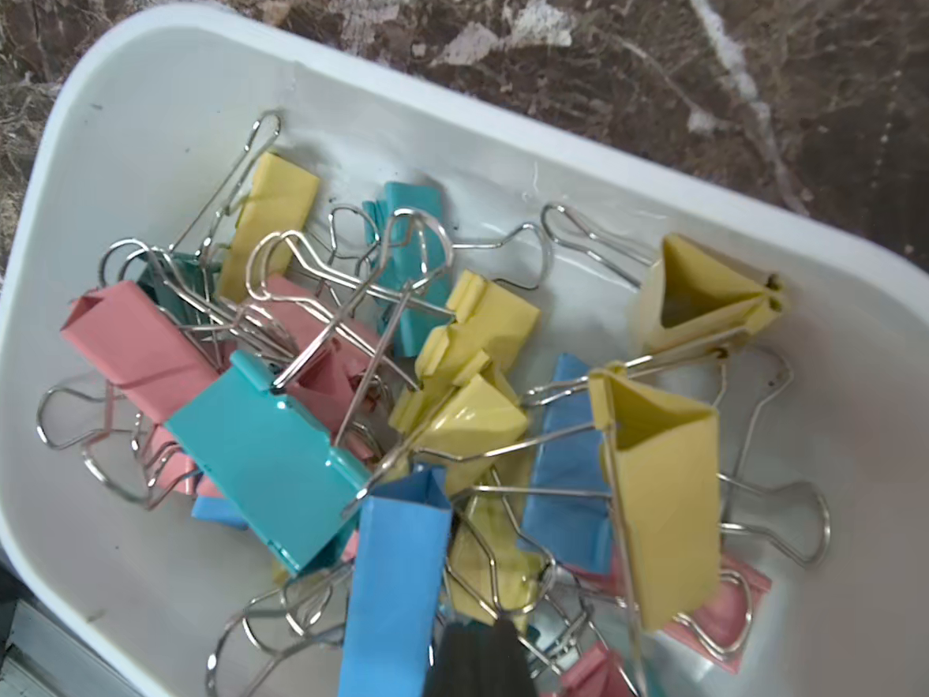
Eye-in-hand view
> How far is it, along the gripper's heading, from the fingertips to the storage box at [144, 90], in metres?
0.107
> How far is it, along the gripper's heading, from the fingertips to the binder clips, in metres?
0.043
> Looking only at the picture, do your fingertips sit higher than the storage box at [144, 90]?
no
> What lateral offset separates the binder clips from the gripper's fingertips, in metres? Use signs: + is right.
-0.053
